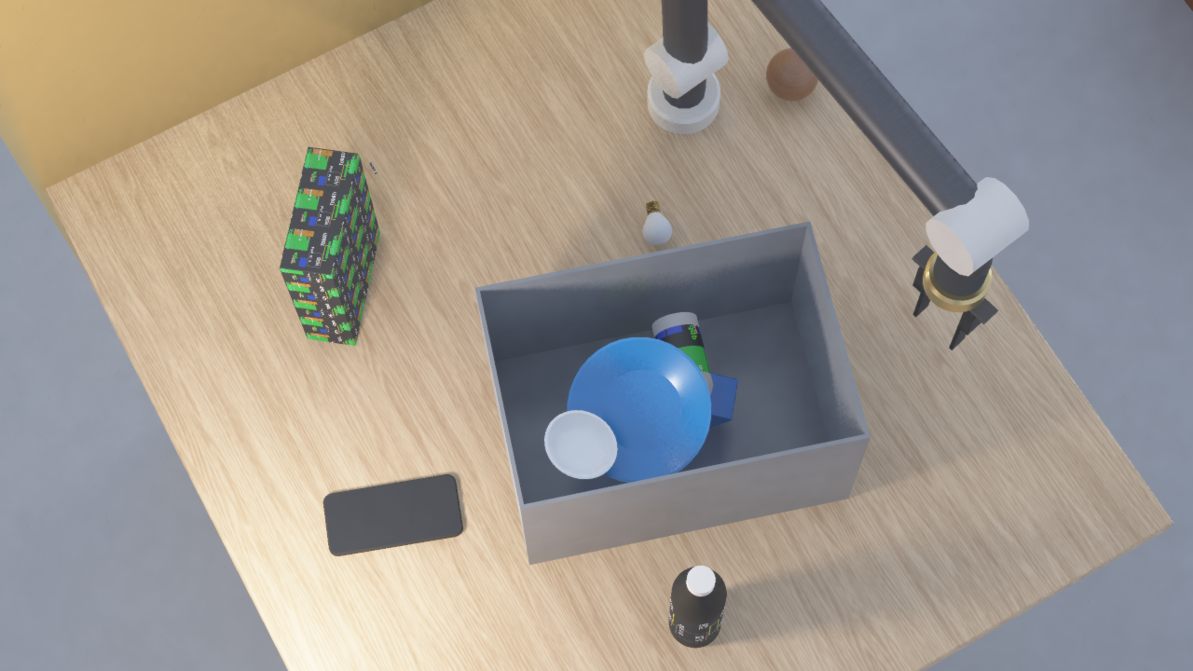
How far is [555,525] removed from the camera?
84.10 inches

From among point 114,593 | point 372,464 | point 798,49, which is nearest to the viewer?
point 798,49

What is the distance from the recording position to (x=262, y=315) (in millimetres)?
2383

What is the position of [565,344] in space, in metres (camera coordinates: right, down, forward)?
(-0.037, 0.011, 2.350)

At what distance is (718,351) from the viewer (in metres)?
2.355

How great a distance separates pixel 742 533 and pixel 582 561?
0.189 metres

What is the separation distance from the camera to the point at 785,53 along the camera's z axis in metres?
2.440

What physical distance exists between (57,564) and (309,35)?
3.744 feet

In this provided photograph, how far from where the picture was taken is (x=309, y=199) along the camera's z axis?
2.203 m

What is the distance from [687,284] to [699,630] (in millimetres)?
399

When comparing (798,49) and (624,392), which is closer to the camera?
(798,49)

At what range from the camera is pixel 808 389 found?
233.5cm

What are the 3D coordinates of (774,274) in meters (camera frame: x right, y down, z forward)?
(0.209, -0.071, 2.287)

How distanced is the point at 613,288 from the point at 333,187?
0.337 metres

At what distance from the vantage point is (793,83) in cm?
243.1

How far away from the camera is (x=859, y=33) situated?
3.513m
